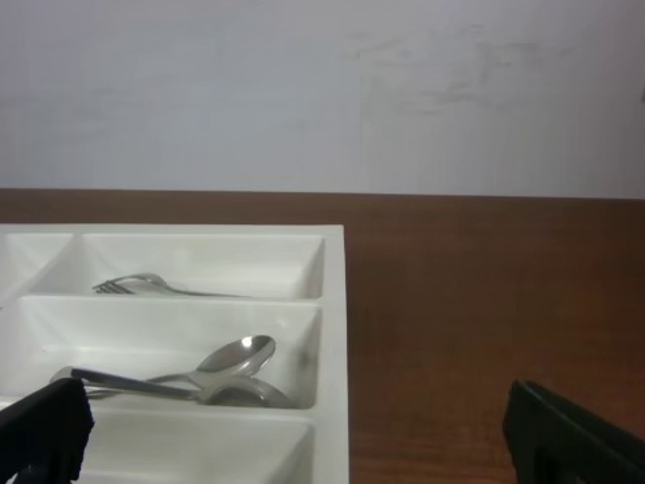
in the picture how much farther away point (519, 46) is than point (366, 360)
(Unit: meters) 0.183
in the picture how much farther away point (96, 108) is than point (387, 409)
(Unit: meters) 0.282
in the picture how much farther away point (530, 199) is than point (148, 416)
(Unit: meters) 0.374
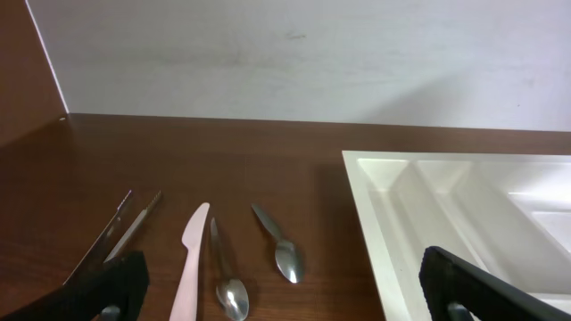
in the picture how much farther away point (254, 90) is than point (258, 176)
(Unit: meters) 0.152
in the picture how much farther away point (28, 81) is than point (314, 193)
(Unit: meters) 0.143
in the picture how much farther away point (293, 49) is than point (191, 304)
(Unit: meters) 0.289
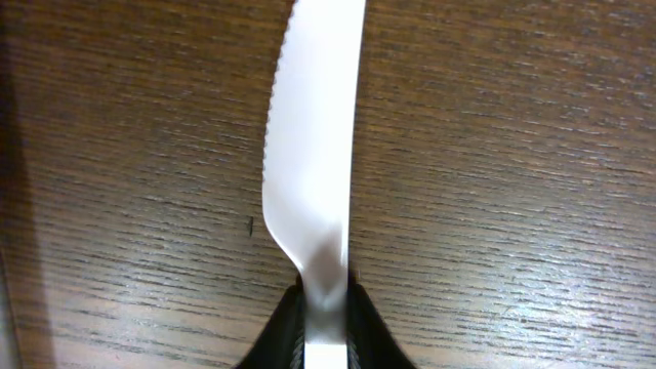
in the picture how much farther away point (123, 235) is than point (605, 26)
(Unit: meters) 0.022
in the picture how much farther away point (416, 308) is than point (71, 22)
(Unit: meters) 0.021
